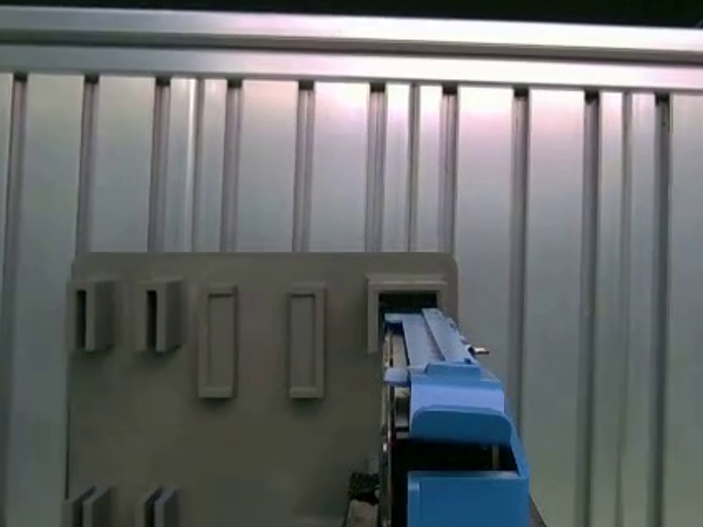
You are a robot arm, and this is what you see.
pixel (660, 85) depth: 34.6 centimeters
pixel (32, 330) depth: 37.0 centimeters
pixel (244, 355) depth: 35.5 centimeters
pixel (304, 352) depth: 34.7 centimeters
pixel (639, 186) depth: 35.0 centimeters
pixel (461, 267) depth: 35.6 centimeters
